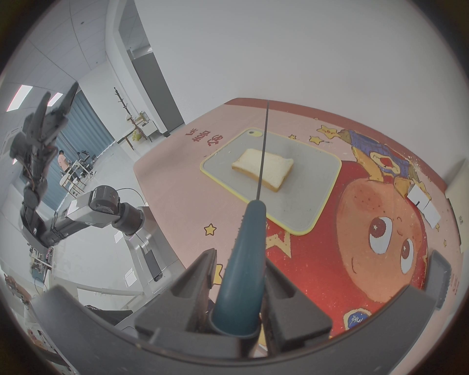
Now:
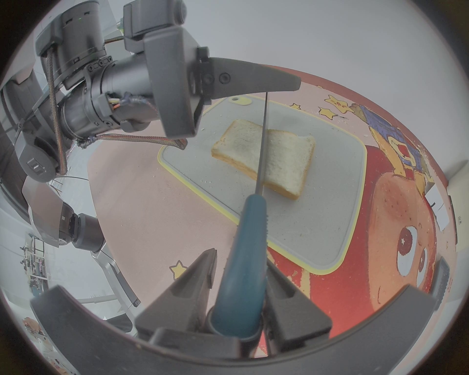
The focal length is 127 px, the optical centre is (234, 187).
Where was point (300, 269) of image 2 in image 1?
[283, 230]
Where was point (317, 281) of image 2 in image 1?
[295, 239]
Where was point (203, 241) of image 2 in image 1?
[227, 212]
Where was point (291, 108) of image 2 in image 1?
[288, 138]
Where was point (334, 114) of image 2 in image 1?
[321, 140]
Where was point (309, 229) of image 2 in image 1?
[289, 208]
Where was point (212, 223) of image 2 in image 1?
[233, 203]
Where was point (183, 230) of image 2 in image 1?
[215, 206]
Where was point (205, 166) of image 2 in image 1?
[231, 173]
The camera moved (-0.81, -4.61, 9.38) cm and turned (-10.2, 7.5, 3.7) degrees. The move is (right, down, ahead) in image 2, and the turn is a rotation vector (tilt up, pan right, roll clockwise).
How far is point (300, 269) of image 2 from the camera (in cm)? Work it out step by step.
Match in image 1: (283, 230)
Lens distortion: too large to triangulate
Depth ≈ 9.2 cm
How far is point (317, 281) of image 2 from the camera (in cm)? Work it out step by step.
Match in image 1: (295, 239)
Lens distortion: too large to triangulate
Depth ≈ 8.4 cm
